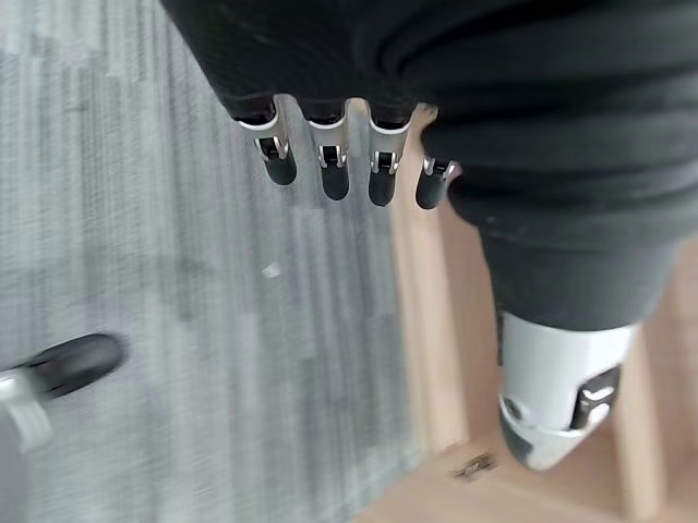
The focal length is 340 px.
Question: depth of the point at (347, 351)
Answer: 29.2 inches.

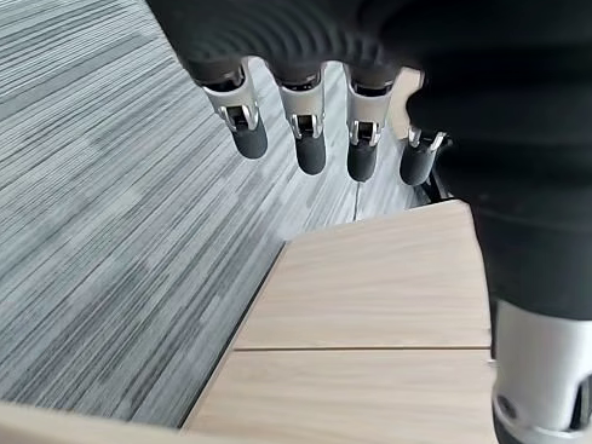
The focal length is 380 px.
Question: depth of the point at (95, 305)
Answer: 26.8 inches.

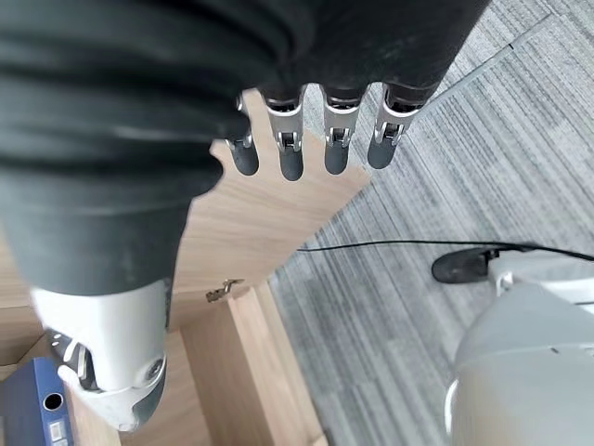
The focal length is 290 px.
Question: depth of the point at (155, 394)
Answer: 2.8 inches.

